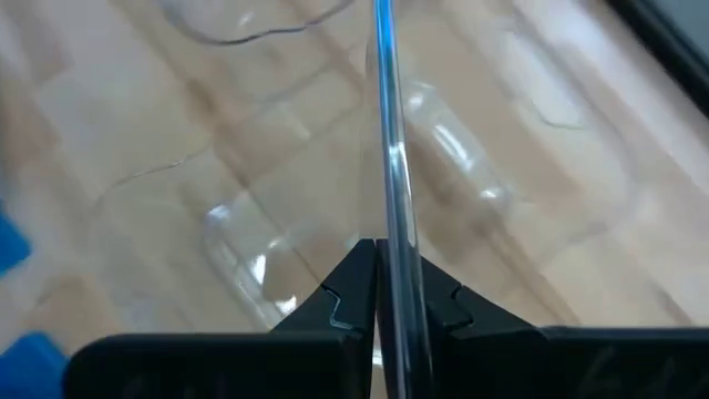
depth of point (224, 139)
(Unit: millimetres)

I'd estimate 283 mm.

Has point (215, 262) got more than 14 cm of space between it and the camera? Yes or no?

Yes.

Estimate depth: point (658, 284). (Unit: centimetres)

30.1 cm or so.

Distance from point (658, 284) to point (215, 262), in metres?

The distance is about 0.363 m.

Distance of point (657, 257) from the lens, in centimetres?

About 30.4 cm from the camera.

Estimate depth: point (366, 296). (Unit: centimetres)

It's roughly 7.1 cm from the lens.

